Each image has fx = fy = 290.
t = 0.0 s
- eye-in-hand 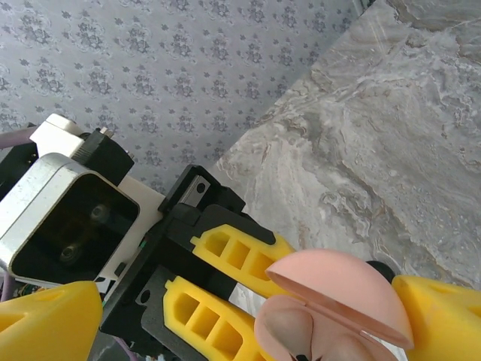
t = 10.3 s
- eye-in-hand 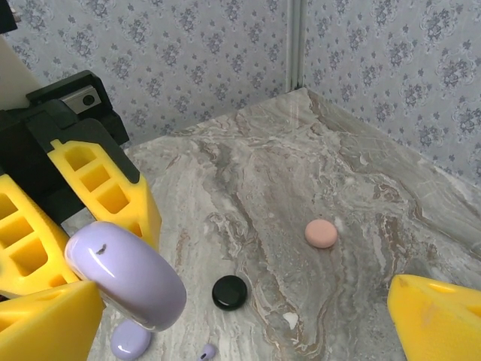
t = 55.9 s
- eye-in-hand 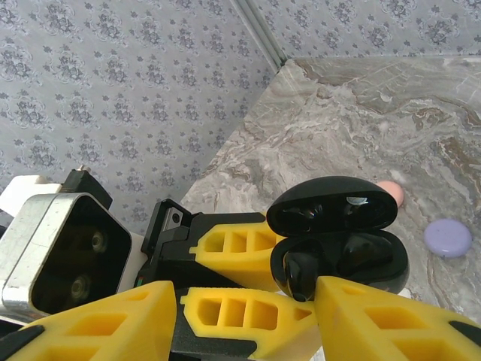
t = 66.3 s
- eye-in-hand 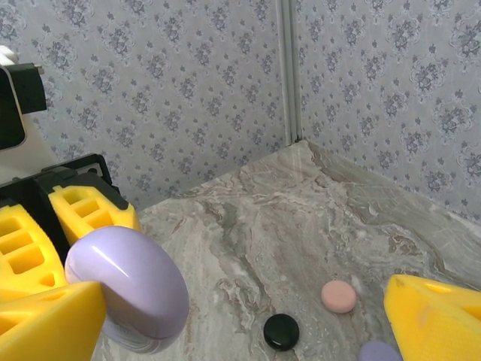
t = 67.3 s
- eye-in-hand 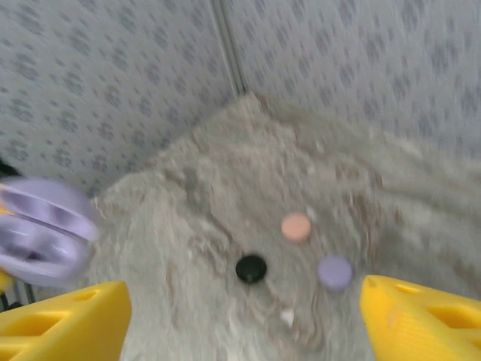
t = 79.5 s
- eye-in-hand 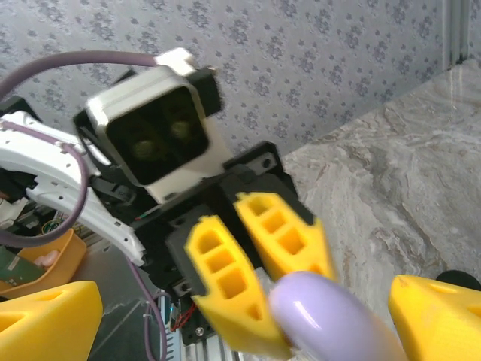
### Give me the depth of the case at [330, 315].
8.1 centimeters

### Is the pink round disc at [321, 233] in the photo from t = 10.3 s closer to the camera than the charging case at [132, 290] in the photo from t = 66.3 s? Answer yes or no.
No

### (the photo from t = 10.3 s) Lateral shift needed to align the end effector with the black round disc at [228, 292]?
Left by 1.7 centimeters

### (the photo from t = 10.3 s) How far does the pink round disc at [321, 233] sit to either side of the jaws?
Right by 12.6 centimeters

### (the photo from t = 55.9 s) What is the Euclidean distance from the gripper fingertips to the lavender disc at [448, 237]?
36.4 centimeters

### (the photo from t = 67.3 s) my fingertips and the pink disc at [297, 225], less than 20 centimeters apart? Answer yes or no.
No

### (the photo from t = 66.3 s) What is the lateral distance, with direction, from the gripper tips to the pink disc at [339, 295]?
Right by 14.2 centimeters

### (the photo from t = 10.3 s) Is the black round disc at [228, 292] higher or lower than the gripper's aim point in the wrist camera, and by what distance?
Down by 23.6 centimeters

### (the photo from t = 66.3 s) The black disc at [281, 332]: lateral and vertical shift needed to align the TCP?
Right by 5.5 centimeters; down by 28.1 centimeters

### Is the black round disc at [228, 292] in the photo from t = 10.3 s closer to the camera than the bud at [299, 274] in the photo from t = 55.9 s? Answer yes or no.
No

